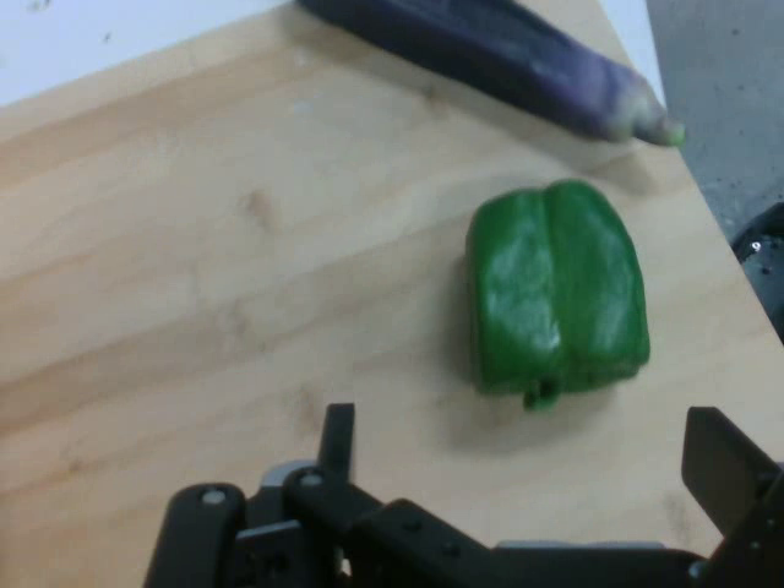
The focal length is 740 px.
A grasp on the pepper requires a jaw opening of about 6 centimeters.
The z-distance from the camera to the eggplant is 33 centimeters.
Taking depth into account, the eggplant at pixel (490, 54) and the pepper at pixel (559, 289) are 12 centimeters apart.
